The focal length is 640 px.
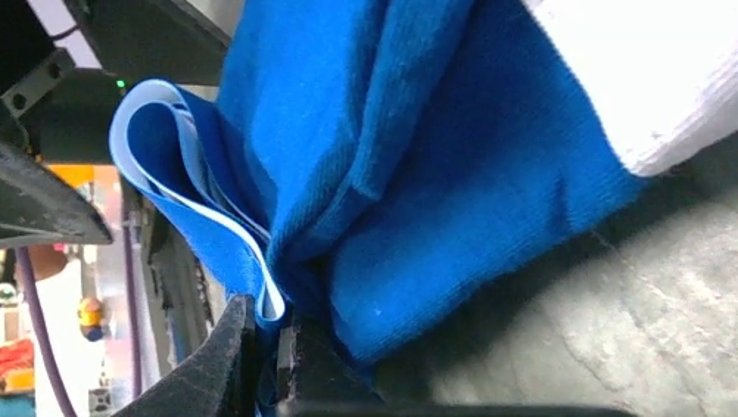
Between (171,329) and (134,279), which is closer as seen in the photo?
(171,329)

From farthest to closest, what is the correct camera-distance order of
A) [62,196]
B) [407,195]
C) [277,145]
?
[62,196]
[277,145]
[407,195]

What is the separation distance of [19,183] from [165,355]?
21.8 cm

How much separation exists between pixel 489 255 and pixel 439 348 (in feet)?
0.122

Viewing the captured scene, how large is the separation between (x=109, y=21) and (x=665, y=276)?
204 millimetres

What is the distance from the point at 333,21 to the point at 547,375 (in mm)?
73

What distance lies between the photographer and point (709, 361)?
7.3 centimetres

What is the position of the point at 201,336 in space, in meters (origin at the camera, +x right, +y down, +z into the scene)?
(-0.079, 0.060, 0.291)

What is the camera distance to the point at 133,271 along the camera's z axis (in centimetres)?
48.3

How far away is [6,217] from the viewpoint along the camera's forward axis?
0.177 m

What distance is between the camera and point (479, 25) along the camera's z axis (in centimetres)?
8.4

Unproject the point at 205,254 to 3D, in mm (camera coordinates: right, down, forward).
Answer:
(-40, 11, 153)

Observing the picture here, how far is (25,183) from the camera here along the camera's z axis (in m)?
0.159

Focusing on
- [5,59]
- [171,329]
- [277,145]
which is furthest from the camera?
[171,329]

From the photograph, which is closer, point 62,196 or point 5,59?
point 62,196

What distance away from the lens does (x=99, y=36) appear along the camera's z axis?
22.7 cm

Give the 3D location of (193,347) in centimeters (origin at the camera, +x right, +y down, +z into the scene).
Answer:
(-8.8, 6.9, 31.0)

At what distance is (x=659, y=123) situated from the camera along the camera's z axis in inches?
2.46

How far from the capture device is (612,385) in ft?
0.278

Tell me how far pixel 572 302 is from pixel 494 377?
0.072 feet

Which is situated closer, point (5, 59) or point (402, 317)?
point (402, 317)

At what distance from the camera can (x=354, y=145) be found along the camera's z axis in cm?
9.6

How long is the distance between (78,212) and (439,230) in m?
0.109
